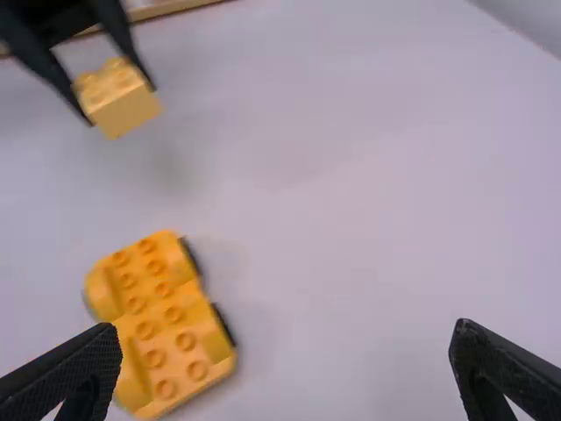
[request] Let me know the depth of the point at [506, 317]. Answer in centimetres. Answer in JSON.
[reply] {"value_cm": 19.6}
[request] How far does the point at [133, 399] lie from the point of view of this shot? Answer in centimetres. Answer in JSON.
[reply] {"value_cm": 15.8}
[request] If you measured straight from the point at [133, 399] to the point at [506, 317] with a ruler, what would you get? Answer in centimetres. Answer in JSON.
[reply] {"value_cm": 20.3}
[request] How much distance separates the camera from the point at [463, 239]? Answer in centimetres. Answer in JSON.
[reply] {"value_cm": 22.4}
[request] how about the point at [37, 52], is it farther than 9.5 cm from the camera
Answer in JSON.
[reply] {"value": true}
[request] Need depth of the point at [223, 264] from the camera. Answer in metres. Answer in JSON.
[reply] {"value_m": 0.223}
